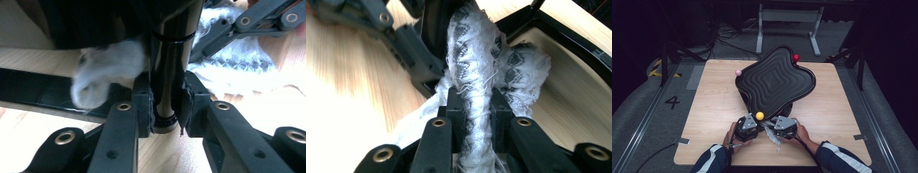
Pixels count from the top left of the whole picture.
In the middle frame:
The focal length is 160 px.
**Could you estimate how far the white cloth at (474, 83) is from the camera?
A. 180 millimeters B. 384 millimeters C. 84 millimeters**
C

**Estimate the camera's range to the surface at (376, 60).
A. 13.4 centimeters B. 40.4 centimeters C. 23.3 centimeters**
A

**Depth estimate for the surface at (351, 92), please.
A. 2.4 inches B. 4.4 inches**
B

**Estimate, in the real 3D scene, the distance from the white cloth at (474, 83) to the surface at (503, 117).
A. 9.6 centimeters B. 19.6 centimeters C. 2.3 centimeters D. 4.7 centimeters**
C

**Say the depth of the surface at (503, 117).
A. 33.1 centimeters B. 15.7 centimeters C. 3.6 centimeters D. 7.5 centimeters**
D

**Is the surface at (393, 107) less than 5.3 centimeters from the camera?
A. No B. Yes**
A

